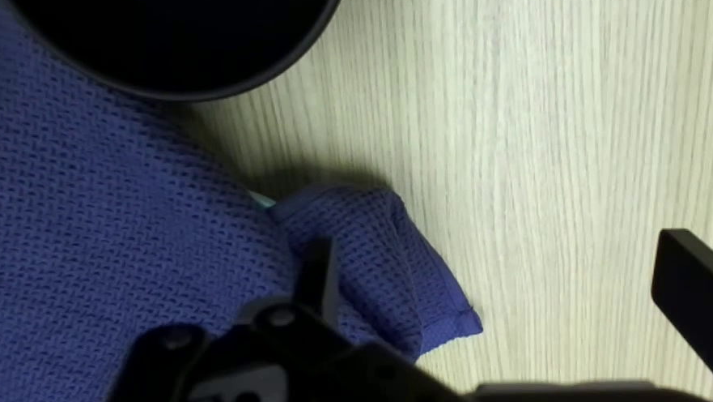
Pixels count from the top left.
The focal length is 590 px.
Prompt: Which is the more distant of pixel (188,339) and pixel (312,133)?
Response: Pixel (312,133)

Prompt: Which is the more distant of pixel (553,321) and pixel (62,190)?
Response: Pixel (553,321)

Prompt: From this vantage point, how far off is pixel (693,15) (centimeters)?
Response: Around 27.1 centimeters

